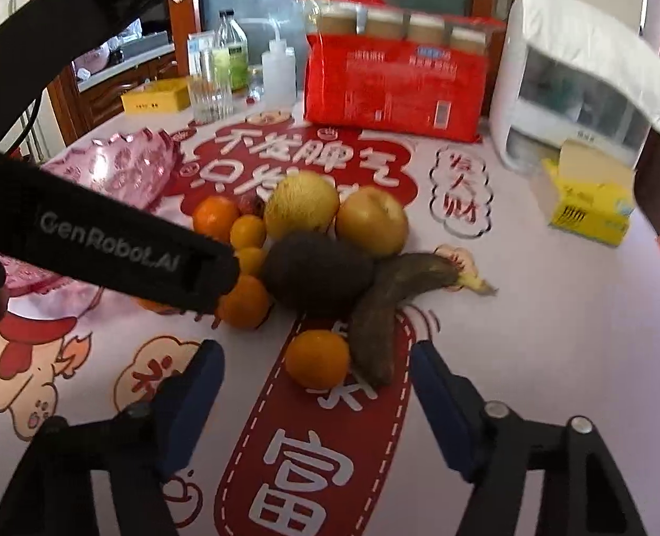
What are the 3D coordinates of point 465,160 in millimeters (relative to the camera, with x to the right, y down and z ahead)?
(206, -160, 439)

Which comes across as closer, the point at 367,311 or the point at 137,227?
the point at 137,227

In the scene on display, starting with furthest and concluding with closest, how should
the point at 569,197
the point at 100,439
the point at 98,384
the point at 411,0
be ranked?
the point at 411,0 → the point at 569,197 → the point at 98,384 → the point at 100,439

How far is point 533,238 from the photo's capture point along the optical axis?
327 mm

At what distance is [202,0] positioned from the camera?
1.725ft

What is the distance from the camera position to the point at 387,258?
264 mm

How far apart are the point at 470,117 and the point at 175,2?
0.731 m

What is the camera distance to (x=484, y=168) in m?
0.432

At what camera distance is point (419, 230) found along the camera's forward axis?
325mm

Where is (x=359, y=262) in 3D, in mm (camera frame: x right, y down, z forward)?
(21, -4, 229)

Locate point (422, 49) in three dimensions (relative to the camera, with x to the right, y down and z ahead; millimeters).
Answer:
(139, -316, 376)

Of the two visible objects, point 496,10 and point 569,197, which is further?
point 496,10

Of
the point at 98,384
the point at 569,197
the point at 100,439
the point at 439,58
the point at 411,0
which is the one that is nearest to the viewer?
the point at 100,439

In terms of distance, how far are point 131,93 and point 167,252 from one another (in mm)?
742

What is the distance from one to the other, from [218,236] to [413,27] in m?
0.408

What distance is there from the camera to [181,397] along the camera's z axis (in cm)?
8.1

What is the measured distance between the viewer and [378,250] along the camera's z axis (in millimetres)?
258

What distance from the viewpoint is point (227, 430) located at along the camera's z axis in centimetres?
18.7

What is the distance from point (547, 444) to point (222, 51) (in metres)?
0.712

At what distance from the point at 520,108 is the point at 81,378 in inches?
23.01

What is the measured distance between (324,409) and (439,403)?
0.125 m

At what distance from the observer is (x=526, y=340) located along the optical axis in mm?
238
